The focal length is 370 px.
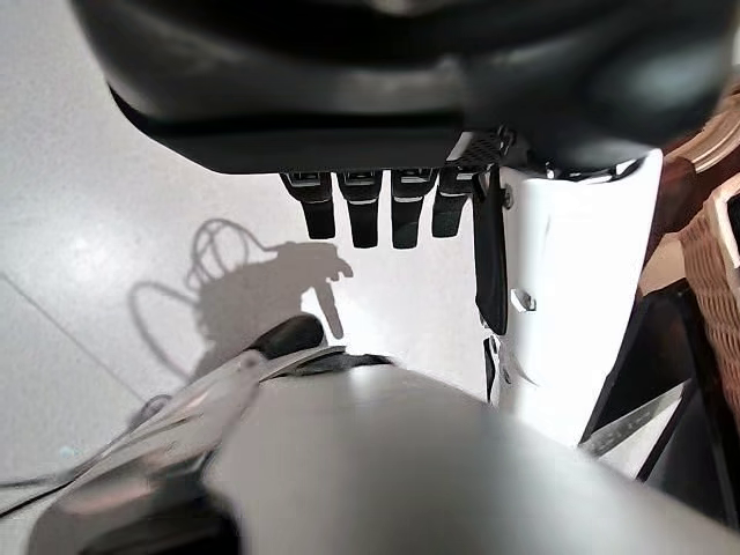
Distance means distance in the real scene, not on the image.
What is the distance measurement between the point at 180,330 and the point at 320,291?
204mm

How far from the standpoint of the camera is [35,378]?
50.6cm

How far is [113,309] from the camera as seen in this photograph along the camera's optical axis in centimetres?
52.4

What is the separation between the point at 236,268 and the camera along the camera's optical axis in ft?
1.80

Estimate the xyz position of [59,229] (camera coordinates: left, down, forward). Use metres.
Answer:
(0.451, -0.058, 0.524)

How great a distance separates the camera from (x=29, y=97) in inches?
20.67

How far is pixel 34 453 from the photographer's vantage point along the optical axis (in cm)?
50.1

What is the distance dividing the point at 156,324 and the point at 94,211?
18.2 centimetres

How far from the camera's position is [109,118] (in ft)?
1.77

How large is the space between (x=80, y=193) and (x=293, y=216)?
293mm

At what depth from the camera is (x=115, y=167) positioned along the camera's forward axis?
533mm

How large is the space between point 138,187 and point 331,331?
343 millimetres

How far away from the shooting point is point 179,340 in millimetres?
534

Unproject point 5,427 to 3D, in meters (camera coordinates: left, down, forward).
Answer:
(0.504, 0.210, 0.497)

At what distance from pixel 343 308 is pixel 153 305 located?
0.27m

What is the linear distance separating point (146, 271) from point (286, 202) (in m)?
0.22

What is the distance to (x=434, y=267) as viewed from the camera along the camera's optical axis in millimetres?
588

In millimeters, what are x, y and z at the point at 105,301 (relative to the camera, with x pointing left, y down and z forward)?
(384, 43, 523)
